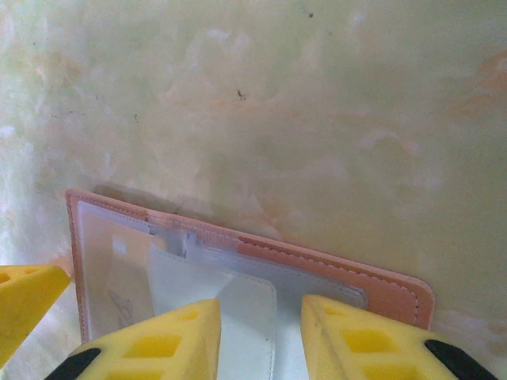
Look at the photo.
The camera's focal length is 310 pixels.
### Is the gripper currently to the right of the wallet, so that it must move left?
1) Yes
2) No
1

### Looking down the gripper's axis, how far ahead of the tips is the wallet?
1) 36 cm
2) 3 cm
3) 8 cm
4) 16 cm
2

